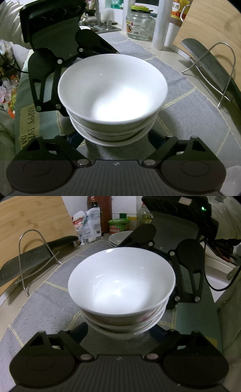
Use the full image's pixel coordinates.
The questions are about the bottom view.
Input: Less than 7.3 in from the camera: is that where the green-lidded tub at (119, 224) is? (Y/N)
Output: N
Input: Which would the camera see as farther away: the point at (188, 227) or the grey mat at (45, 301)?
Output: the grey mat at (45, 301)
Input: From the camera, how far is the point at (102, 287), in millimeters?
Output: 135 mm
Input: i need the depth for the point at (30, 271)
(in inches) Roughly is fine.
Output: 9 in
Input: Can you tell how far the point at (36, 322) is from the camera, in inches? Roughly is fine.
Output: 6 in
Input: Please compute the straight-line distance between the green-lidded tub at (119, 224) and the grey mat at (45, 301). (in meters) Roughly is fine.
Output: 0.44 m
